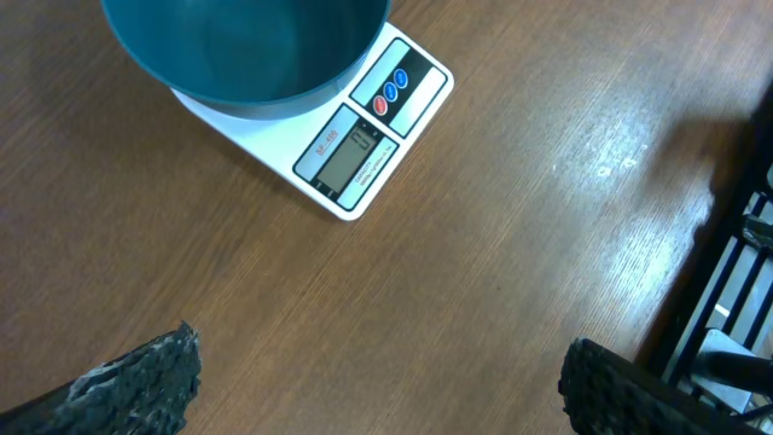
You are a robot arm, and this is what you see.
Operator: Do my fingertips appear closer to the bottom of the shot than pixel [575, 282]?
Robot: yes
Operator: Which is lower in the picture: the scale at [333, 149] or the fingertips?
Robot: the fingertips
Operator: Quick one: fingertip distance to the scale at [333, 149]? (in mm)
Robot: around 226 millimetres
